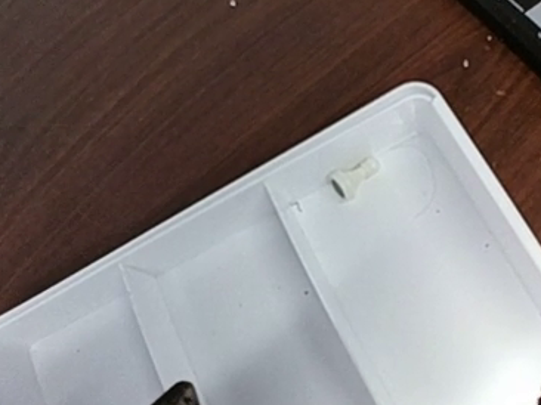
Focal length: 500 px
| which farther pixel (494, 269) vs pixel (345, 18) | Pixel (345, 18) |
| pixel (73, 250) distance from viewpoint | 0.283 m |
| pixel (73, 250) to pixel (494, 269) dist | 0.231 m |
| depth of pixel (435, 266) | 0.214 m |
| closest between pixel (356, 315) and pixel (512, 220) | Pixel (512, 220) |
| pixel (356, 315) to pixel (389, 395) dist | 0.039 m |
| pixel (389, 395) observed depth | 0.204 m |
